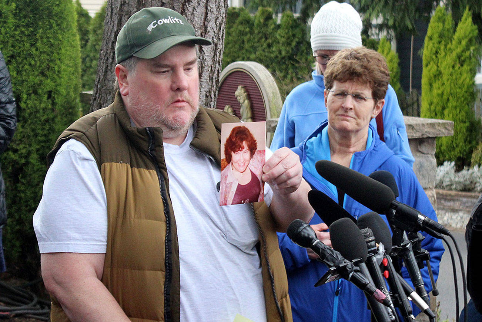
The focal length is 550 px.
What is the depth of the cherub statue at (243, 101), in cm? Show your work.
Edges: (239, 85), (248, 121)
Physical span ~ 37.1 cm
Span in pixels = sqrt((248 - 239)**2 + (121 - 85)**2) = 37 px
Distance from the camera = focal length * physical span / span in pixels = 550 * 37.1 / 37 = 551.5 cm
